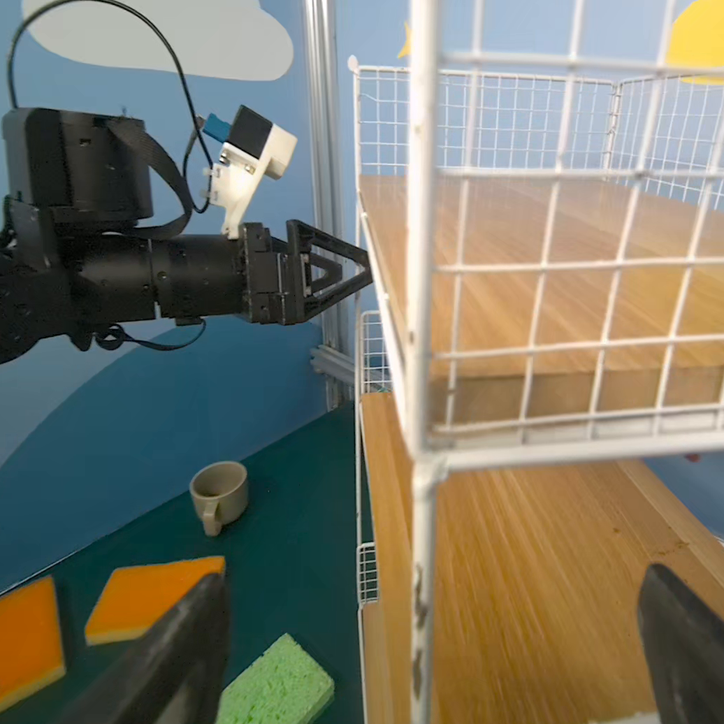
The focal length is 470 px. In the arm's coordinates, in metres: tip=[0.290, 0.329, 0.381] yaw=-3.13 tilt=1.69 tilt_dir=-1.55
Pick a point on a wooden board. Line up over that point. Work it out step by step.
Wooden board: at (553, 538)
Spot straight below the gripper: (418, 689)
Gap right in the image ≈ 0.077 m
Gap up in the image ≈ 0.137 m
Image right, in the arm's axes = (cos(yaw), sin(yaw)) = (cos(-3.13), sin(-3.13)) = (-1.000, -0.012)
Image up, in the arm's axes = (-sin(yaw), cos(yaw)) = (0.012, -1.000)
Move = gap right × image right + gap up × image up = 0.077 × (-1.000, -0.012) + 0.137 × (0.012, -1.000) = (-0.075, -0.138) m
Target = tip + move = (0.290, 0.329) + (-0.075, -0.138) = (0.215, 0.191) m
Length of the move = √((-0.075)² + (-0.138)²) = 0.157 m
Already lined up (within 0.02 m)? 0.157 ≥ 0.02, so no
